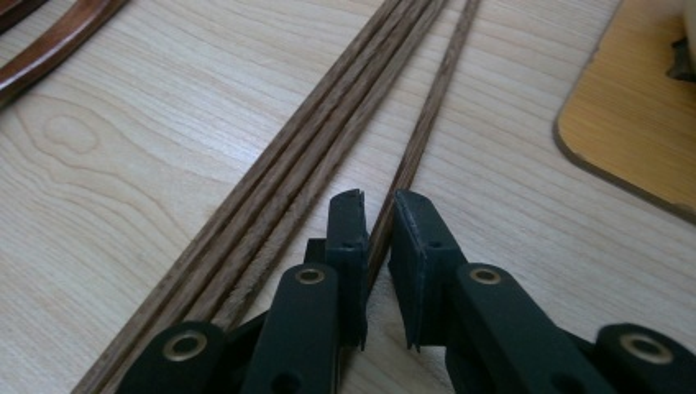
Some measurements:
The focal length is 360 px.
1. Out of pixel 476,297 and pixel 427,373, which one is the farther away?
Pixel 427,373.
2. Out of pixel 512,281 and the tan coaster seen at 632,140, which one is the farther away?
The tan coaster seen at 632,140.
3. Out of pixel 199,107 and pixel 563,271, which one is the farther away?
Pixel 199,107.
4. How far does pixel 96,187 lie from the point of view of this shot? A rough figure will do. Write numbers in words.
Thirteen centimetres.
